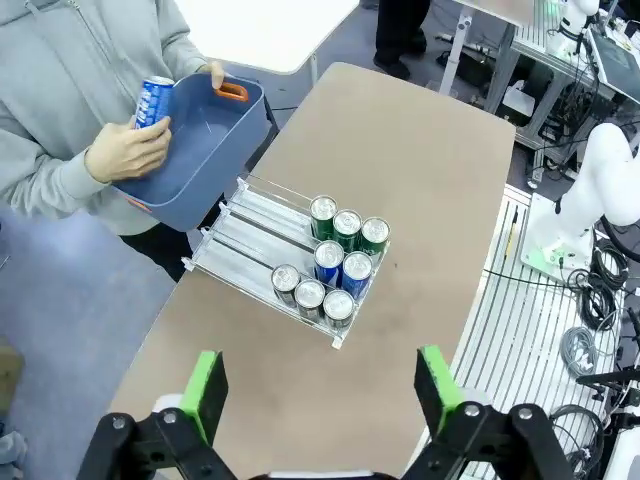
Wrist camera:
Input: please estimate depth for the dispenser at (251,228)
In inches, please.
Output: Its depth is about 31.2 inches.
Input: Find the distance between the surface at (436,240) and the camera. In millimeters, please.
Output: It's 778 millimeters away.
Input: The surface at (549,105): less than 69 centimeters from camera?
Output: nope
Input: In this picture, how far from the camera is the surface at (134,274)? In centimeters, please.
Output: About 171.5 centimeters from the camera.
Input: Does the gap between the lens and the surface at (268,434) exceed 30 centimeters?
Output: yep
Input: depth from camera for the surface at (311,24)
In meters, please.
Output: About 1.153 meters from the camera.
